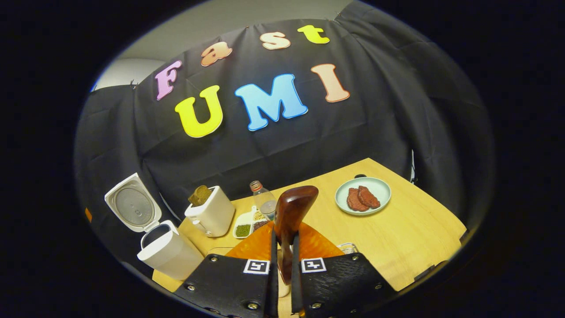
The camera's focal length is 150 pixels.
Which is at a greater distance from the camera, pixel column 367, row 116 or the wooden spoon located at column 289, row 211? Tell me briefly.
Answer:
Farther: pixel column 367, row 116
From where this photo was taken, how far away is pixel column 235, row 78? Tell me briefly.
Answer:
Pixel column 235, row 78 sits about 64.9 cm away.
am i right that the bottle located at column 263, row 198 is further from camera than pixel column 205, row 183
Answer:
no
If I'm looking through this camera, how far away is pixel column 235, row 118? Tell me briefly.
Answer:
Estimated at 72.0 cm.
Report the depth value at the small divided dish located at column 246, row 225. Tell me briefly.
Answer:
Around 48.3 cm.
